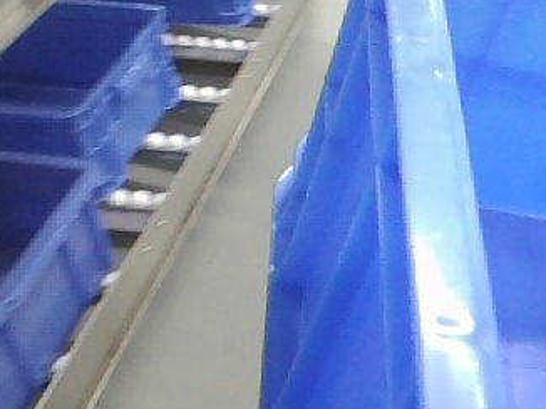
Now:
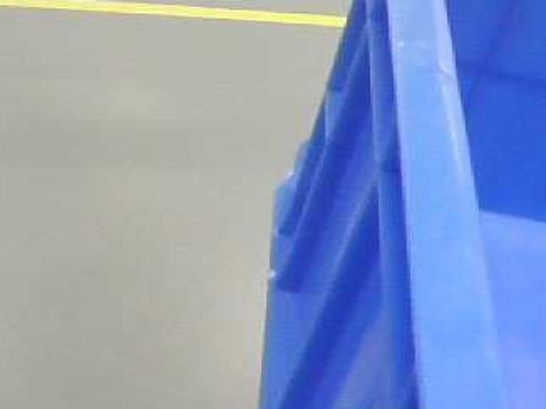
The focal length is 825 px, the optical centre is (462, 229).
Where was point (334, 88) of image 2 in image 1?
[333, 82]
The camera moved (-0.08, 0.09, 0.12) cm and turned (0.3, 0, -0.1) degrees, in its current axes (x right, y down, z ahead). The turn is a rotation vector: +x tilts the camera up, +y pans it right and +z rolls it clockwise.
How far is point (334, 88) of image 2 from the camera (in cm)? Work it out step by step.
Same point in image 1: (333, 82)
Lens distortion: small
Corrected for the turn = (333, 82) rotated by (-0.3, 0, 0.1) degrees = (333, 86)
Disparity in y = 86 - 88 = -2 px, too small to triangulate
Depth by eye ≈ 35.3 cm
